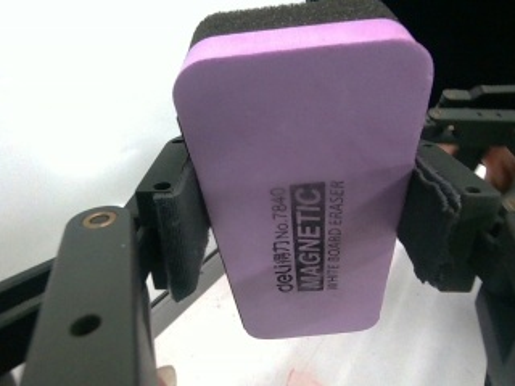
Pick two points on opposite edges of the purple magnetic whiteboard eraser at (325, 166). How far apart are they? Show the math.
Actual size ≈ 5.5 cm
Endpoints: (198, 182), (413, 156)
Apparent size = √((413 − 198)² + (182 − 156)²) = 217 px
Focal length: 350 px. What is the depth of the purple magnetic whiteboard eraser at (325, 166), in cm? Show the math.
Distance = focal length × actual size ÷ apparent size = 350 × 5.5 ÷ 217 = 8.9 cm
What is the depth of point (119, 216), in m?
0.08
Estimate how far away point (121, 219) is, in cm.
7.6
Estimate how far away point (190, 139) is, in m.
0.08
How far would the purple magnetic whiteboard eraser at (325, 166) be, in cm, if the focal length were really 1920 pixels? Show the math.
Distance = focal length × actual size ÷ apparent size = 1920 × 5.5 ÷ 217 = 48.7 cm
